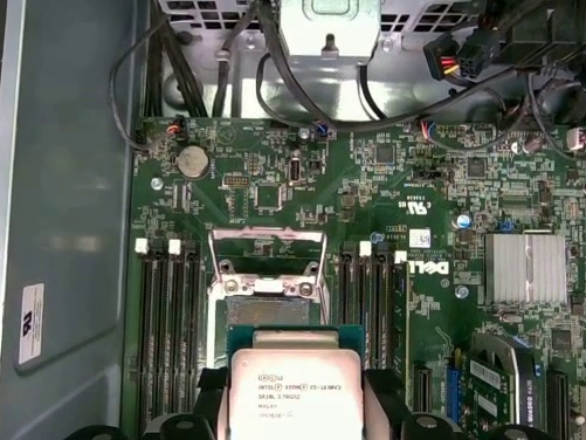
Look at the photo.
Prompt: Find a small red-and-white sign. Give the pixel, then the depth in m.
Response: Not found.

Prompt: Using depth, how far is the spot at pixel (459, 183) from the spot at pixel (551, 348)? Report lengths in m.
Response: Around 0.116 metres.

